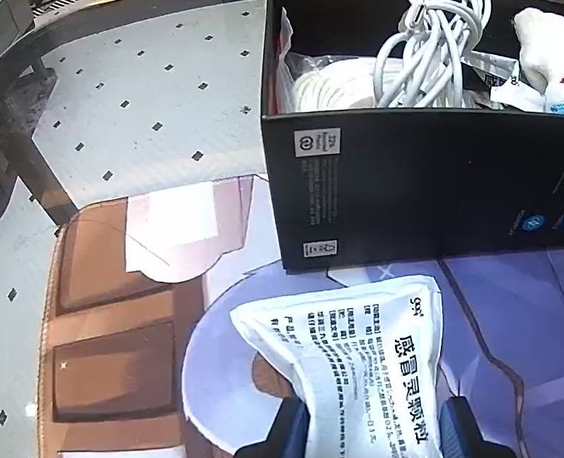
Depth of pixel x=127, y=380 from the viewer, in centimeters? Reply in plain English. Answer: The distance between the lens and pixel x=127, y=380 is 14.8 cm.
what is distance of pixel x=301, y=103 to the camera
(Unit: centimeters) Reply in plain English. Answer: In camera coordinates, pixel x=301, y=103 has a depth of 15.6 cm.
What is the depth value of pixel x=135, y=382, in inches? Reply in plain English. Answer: The range from the camera to pixel x=135, y=382 is 5.8 in.
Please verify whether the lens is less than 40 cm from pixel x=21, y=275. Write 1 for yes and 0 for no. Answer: 0
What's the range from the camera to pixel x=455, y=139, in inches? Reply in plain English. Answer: In this image, the depth of pixel x=455, y=139 is roughly 4.5 in.
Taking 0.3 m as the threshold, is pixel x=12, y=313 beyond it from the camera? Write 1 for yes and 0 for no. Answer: 1
